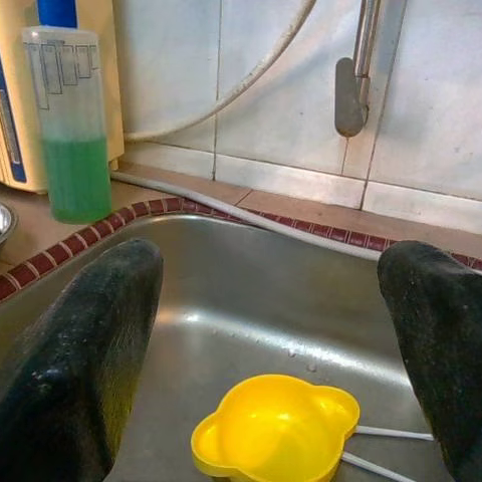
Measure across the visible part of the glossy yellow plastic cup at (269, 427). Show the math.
Physical size: about 13.2 cm
Opposite edges: (195, 427), (355, 427)
Size in the image = 355 - 195 = 160 px
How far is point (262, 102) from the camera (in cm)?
46.6
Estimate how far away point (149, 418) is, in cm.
38.3
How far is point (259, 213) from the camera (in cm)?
44.8
